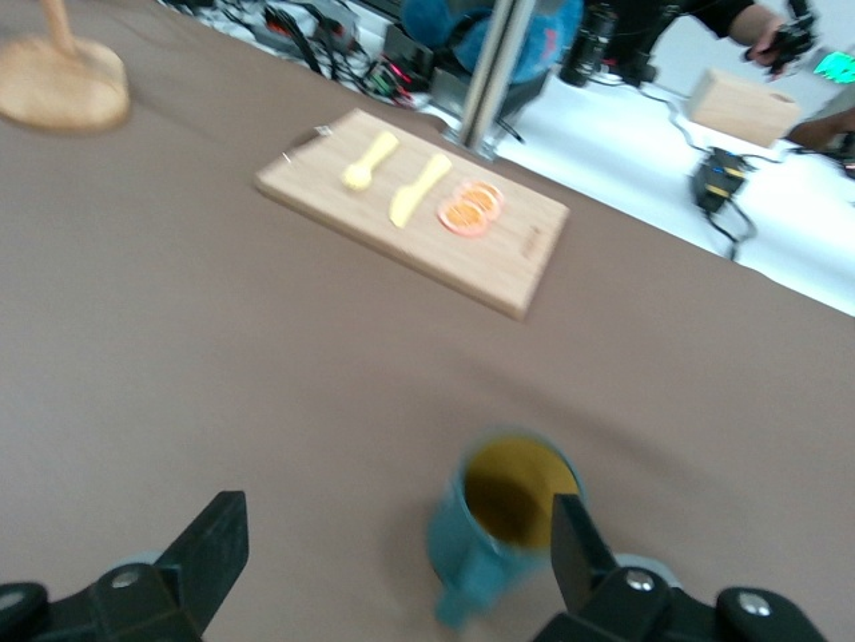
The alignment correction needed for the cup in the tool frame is 3 centimetres to the right and 8 centimetres down.
